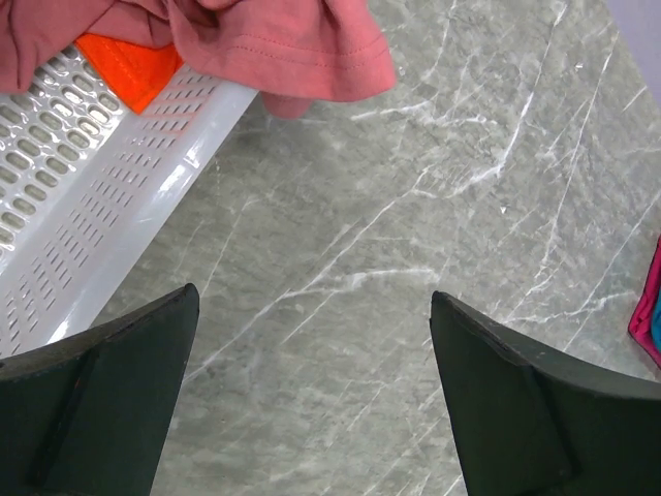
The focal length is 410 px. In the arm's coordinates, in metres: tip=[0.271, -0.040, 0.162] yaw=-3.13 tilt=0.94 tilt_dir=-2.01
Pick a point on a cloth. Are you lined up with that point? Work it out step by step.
Cloth: at (302, 52)
Spot straight below the gripper: (210, 263)
Gap right in the picture ≈ 0.012 m
Gap up in the picture ≈ 0.104 m
Picture right, in the arm's axes = (cos(yaw), sin(yaw)) = (cos(-3.13), sin(-3.13)) = (-1.000, -0.012)
Picture up, in the arm's axes = (-sin(yaw), cos(yaw)) = (0.012, -1.000)
Move = gap right · picture right + gap up · picture up = 0.012 · (-1.000, -0.012) + 0.104 · (0.012, -1.000) = (-0.011, -0.104) m
Target = tip + move = (0.271, -0.040) + (-0.011, -0.104) = (0.260, -0.144) m
Distance to move = √((-0.011)² + (-0.104)²) = 0.105 m
Lined up (within 0.02 m)? 0.105 ≥ 0.02, so no
